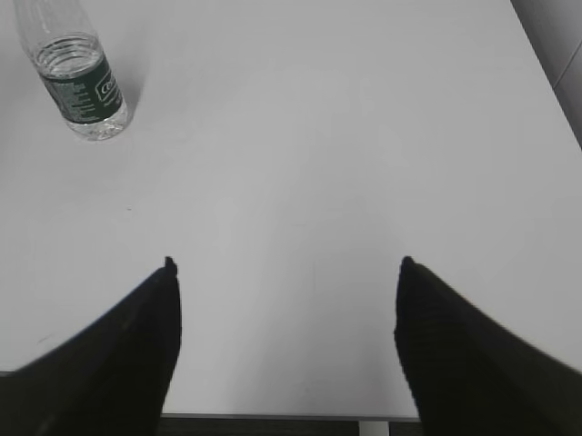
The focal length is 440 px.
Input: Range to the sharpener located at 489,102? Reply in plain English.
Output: I don't see the sharpener anywhere in the frame.
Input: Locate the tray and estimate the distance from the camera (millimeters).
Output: I don't see any tray in this image.
Input: The spot at pixel 384,105 further away than the spot at pixel 351,216?
Output: yes
